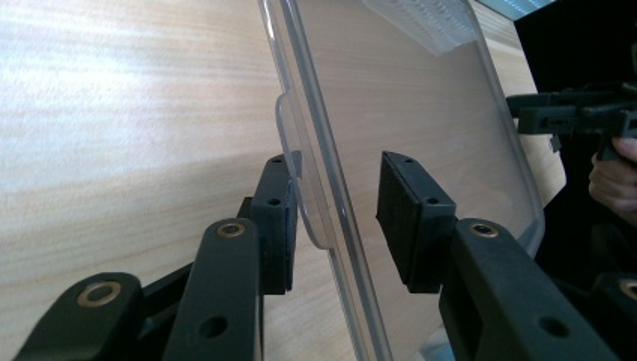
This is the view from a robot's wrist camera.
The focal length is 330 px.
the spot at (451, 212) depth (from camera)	7.8 centimeters
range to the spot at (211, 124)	11.6 centimeters
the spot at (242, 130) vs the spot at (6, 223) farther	the spot at (242, 130)
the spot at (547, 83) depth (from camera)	51.2 centimeters
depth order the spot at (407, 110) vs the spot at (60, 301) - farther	the spot at (407, 110)
